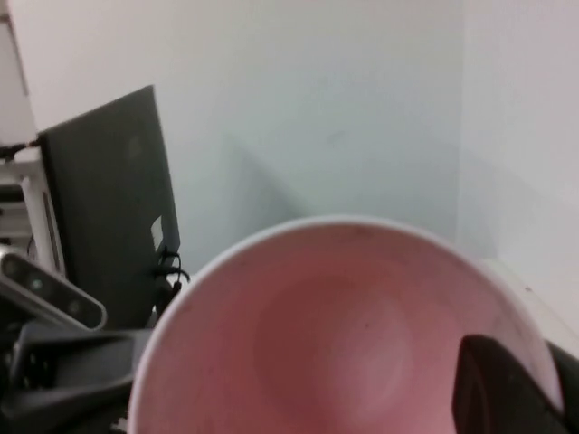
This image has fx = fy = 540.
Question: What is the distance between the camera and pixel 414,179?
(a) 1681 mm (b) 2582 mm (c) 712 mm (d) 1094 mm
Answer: d

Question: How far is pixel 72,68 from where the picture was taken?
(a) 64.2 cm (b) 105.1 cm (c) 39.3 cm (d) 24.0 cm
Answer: b

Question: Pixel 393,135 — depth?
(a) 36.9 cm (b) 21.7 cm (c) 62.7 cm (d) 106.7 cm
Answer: d

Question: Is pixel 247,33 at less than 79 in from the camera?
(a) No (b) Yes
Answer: b

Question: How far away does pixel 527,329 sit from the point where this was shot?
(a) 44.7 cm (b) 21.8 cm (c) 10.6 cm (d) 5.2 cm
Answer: c

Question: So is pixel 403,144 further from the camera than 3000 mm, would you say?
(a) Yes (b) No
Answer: b

